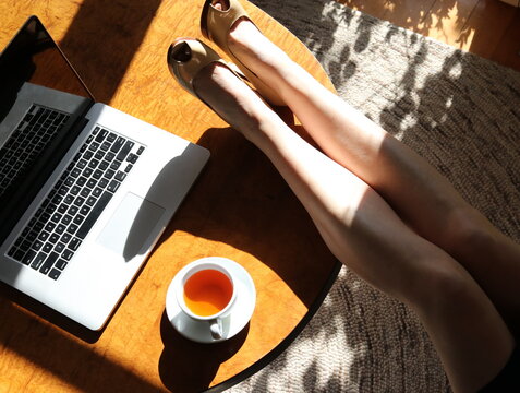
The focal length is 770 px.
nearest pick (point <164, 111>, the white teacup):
The white teacup.
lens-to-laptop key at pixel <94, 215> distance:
131 cm.
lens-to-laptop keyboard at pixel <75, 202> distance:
132 cm.
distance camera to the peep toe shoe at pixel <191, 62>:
134 cm.
